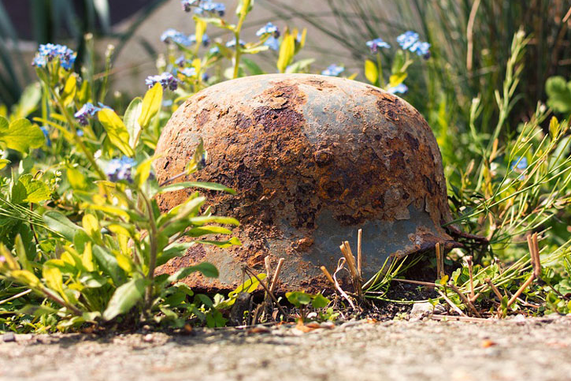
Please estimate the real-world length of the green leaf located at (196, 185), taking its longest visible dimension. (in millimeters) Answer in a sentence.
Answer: The estimated length of the green leaf located at (196, 185) is 58 mm.
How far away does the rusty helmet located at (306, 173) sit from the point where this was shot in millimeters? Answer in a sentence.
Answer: Looking through the camera, the rusty helmet located at (306, 173) is about 811 mm away.
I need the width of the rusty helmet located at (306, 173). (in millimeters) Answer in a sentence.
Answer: Side to side, the width of the rusty helmet located at (306, 173) is about 253 mm.
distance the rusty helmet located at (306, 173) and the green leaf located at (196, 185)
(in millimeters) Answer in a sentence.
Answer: The rusty helmet located at (306, 173) and the green leaf located at (196, 185) sit about 134 mm from each other.
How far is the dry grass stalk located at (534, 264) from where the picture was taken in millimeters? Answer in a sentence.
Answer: Seen from the camera, the dry grass stalk located at (534, 264) lies at a depth of 741 mm.
